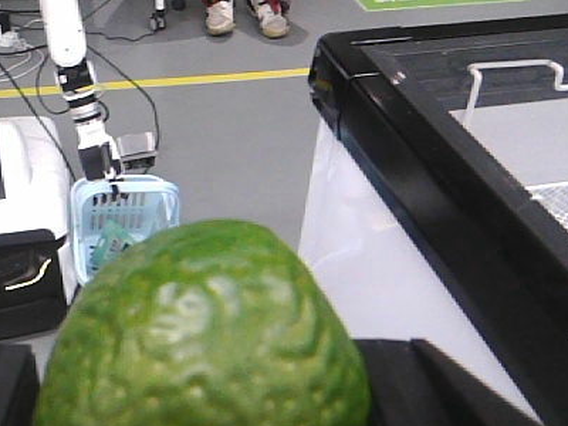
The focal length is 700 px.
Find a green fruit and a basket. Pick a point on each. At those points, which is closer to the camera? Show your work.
Green fruit: at (200, 411), depth ≈ 9.2 cm
Basket: at (119, 212), depth ≈ 153.8 cm
Depths: 9.2 < 153.8
Answer: green fruit
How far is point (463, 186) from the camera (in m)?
0.63
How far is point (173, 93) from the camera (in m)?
2.62
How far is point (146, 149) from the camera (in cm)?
220.1
